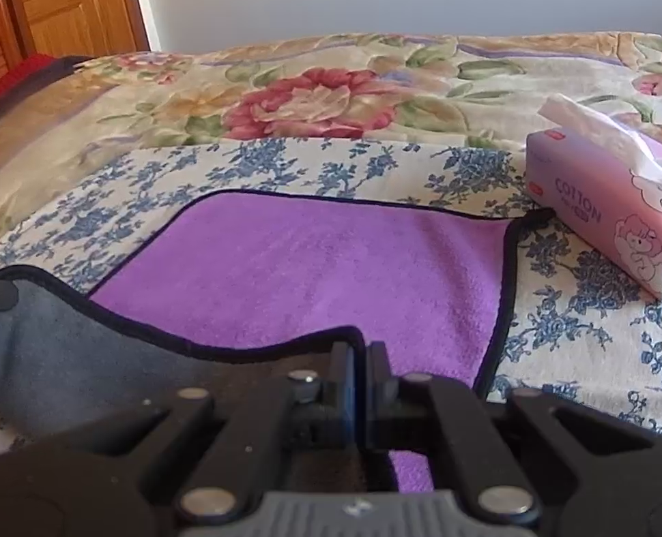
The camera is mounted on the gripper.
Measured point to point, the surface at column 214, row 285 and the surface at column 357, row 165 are 194 mm apart.
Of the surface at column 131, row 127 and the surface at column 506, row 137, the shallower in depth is the surface at column 506, row 137.
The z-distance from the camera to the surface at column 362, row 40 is 829 mm.
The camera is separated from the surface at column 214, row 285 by 343 mm.
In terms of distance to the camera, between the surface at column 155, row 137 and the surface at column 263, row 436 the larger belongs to the surface at column 155, row 137.
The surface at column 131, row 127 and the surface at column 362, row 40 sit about 425 mm from each other.
